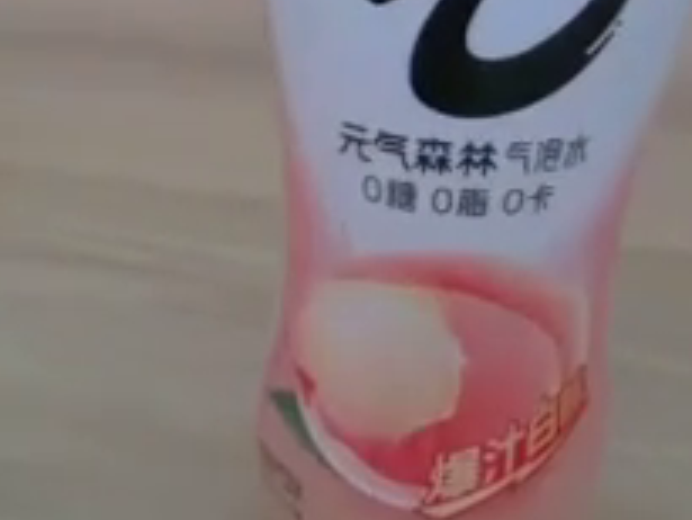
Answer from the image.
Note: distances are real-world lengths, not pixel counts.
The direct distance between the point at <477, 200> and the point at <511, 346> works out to 30mm.
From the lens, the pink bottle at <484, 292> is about 166mm away.
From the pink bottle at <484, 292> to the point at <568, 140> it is 27mm.
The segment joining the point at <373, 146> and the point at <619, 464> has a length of 141mm.
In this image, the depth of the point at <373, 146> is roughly 150mm.
